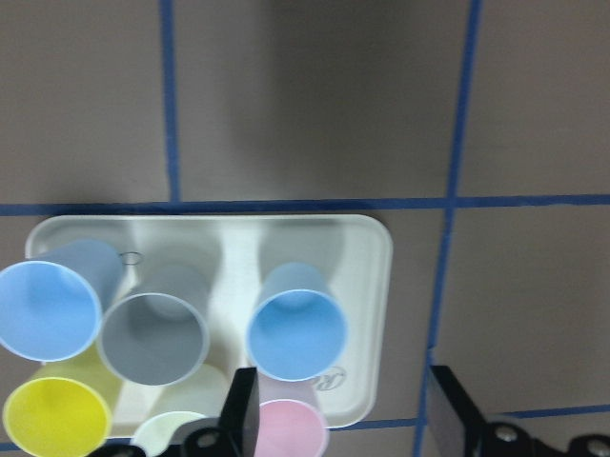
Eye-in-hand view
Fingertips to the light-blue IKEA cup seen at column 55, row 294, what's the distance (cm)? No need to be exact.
30 centimeters
